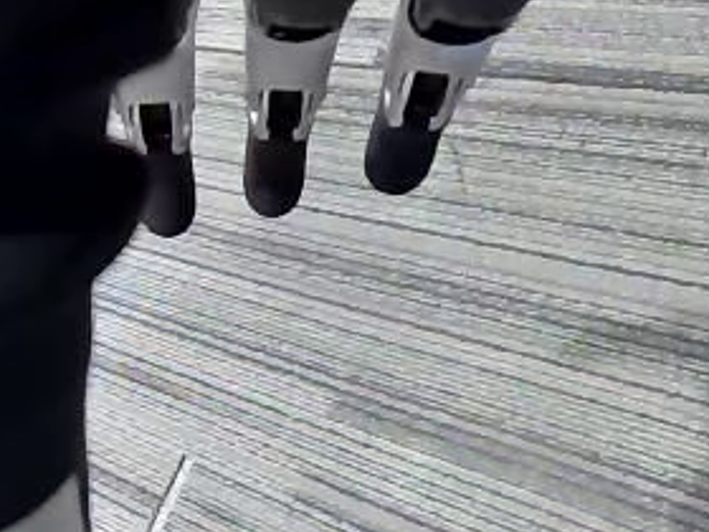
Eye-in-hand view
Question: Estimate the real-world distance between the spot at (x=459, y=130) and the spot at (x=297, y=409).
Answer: The straight-line distance between the spot at (x=459, y=130) and the spot at (x=297, y=409) is 9.1 inches.

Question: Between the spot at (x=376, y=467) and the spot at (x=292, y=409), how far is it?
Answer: The straight-line distance between the spot at (x=292, y=409) and the spot at (x=376, y=467) is 2.8 inches.

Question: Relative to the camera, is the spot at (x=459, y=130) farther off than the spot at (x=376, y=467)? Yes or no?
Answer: yes

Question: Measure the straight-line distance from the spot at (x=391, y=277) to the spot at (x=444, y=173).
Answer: The spot at (x=391, y=277) and the spot at (x=444, y=173) sit about 3.4 inches from each other.

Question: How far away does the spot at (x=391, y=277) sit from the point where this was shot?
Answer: Measured from the camera, the spot at (x=391, y=277) is 21.0 inches away.

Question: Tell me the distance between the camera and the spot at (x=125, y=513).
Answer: The spot at (x=125, y=513) lies at roughly 20.2 inches from the camera.

